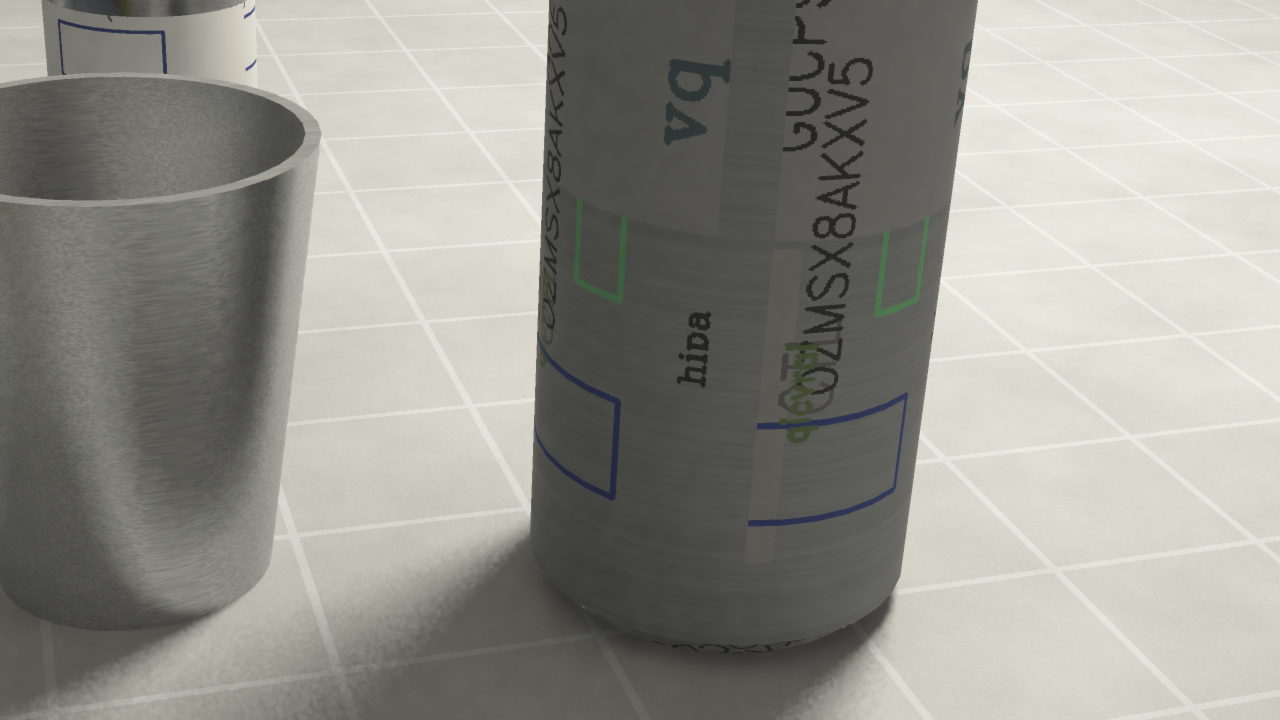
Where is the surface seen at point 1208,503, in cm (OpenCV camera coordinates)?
(13.2, 3.3, 43.2)

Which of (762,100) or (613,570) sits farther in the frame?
(613,570)

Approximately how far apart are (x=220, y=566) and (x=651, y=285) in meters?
0.105

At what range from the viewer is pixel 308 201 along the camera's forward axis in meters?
0.347

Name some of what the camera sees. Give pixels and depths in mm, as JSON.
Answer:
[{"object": "cup", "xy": [146, 340], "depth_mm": 327}]

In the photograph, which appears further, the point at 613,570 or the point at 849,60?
the point at 613,570

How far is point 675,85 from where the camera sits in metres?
0.313

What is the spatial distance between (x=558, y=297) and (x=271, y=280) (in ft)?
0.174

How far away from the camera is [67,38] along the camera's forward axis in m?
0.491

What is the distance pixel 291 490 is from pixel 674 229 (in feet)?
0.436

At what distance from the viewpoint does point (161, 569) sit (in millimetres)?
354

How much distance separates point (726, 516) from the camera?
1.131 ft

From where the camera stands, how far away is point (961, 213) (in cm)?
60.1

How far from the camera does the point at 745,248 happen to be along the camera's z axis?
0.322m

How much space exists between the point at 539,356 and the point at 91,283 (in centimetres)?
8.9

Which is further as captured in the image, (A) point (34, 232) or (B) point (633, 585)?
(B) point (633, 585)

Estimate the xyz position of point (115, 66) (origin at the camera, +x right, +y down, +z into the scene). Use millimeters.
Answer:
(-138, -77, 489)

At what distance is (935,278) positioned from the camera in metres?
0.349
